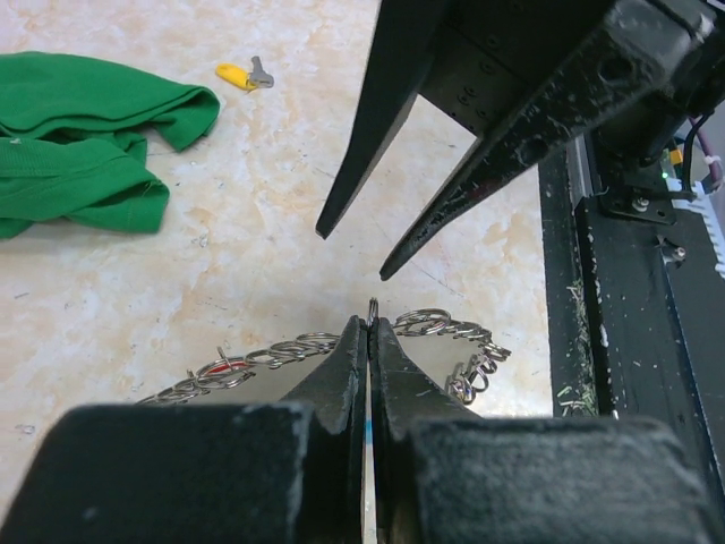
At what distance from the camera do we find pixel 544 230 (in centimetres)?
40.2

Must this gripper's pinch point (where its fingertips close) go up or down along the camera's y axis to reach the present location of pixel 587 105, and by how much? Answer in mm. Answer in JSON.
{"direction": "up", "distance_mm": 66}

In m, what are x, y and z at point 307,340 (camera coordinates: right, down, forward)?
(-0.041, 0.045, 0.296)

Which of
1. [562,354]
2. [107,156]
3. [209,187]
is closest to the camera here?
[107,156]

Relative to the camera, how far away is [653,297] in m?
0.352

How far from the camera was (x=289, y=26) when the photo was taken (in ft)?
1.652

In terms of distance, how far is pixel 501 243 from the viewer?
367 millimetres

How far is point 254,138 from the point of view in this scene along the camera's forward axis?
396 millimetres

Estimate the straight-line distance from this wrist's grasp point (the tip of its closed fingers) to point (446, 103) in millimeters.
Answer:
101

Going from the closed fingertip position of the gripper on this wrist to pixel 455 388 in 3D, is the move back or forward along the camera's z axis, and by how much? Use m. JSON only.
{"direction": "forward", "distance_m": 0.134}

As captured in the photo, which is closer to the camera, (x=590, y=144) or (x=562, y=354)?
(x=562, y=354)

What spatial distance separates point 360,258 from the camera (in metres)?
0.340

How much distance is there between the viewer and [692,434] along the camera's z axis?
0.292 meters

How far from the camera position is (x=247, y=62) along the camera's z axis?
45.6 centimetres

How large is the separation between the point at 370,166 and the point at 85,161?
0.787 ft

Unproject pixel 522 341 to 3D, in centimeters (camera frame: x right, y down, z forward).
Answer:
(11.1, 5.0, 31.8)

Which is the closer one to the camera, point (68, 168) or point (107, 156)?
point (68, 168)

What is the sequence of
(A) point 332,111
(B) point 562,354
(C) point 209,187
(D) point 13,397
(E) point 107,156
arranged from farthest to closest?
1. (A) point 332,111
2. (C) point 209,187
3. (B) point 562,354
4. (E) point 107,156
5. (D) point 13,397

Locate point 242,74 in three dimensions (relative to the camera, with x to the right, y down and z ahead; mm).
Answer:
(-126, -199, 442)

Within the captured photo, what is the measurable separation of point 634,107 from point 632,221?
0.102 m

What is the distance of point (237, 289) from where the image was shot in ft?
1.023

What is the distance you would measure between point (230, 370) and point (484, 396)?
166mm

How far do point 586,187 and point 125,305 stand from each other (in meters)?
0.402

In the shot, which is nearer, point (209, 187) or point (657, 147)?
point (209, 187)

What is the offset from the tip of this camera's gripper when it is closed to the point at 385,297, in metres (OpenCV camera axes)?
(0.012, -0.001, 0.175)

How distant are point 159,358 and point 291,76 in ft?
1.034
